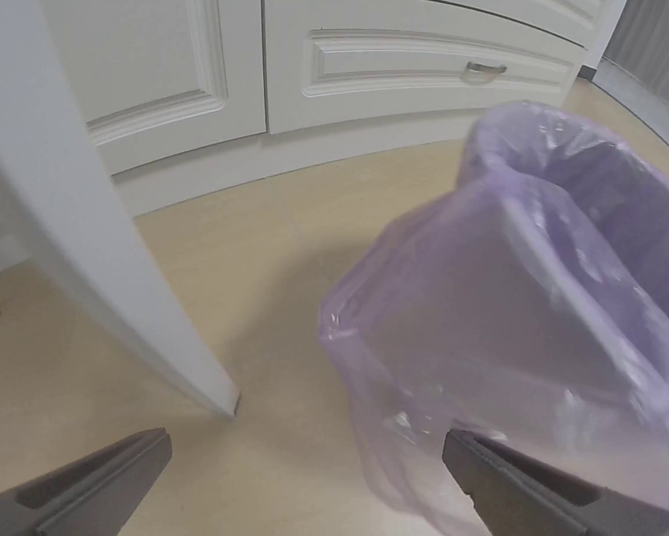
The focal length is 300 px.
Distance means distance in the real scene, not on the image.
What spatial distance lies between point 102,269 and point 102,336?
293 millimetres

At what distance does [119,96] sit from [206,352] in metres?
0.292

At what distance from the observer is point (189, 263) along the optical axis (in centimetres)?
35.2

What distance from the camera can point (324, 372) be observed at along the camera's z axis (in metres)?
0.296

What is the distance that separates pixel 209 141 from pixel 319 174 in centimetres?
18.4

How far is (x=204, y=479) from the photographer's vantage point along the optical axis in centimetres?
22.0

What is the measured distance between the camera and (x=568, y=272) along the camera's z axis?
0.291 ft

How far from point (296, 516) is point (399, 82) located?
556mm

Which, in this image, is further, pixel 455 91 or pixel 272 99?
pixel 455 91

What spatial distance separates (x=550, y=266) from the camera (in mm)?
88

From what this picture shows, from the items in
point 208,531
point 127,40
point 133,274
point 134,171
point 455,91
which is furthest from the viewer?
point 455,91

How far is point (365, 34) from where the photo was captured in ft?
1.101

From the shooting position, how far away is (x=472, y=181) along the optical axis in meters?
0.125

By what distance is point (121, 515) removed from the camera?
54 mm

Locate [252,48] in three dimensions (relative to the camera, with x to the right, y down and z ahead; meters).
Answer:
(-0.086, -0.246, 0.289)

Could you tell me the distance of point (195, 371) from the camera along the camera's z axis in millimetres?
152

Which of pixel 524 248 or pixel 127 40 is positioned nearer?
pixel 524 248

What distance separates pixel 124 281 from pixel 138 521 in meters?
0.268

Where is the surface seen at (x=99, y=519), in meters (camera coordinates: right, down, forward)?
(-0.055, 0.059, 0.045)

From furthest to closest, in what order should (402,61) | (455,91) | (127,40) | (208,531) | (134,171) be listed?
(455,91)
(402,61)
(134,171)
(127,40)
(208,531)

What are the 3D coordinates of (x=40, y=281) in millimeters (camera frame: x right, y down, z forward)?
(-398, 12, 302)

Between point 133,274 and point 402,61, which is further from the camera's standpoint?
point 402,61

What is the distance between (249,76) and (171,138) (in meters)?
0.120
